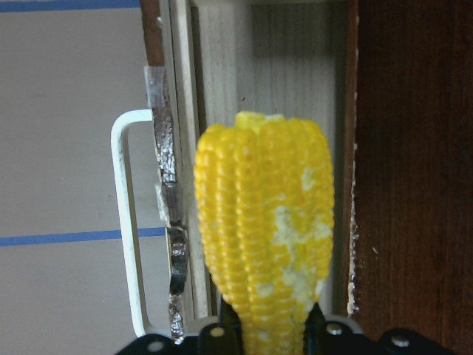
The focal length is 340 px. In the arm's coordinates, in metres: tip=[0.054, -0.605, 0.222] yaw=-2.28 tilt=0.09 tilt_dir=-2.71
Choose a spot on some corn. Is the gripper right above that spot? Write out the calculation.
Corn: at (263, 175)
Going straight down, the gripper lands at: (234, 199)
Gap right in the picture ≈ -0.006 m (measured in the arm's xy plane; from this camera angle, the point appears right of the landing spot)
Gap up in the picture ≈ 0.066 m
Picture right, in the arm's axes = (cos(yaw), sin(yaw)) = (cos(-2.28), sin(-2.28)) = (-0.651, -0.759)
Picture up, in the arm's axes = (-sin(yaw), cos(yaw)) = (0.759, -0.651)
Move = gap right * picture right + gap up * picture up = -0.006 * (-0.651, -0.759) + 0.066 * (0.759, -0.651) = (0.054, -0.038) m
Target = tip + move = (0.054, -0.605) + (0.054, -0.038) = (0.108, -0.643) m
Distance to move = sqrt(0.054^2 + (-0.038)^2) = 0.066 m
Lined up (within 0.02 m)? 0.066 >= 0.02, so no
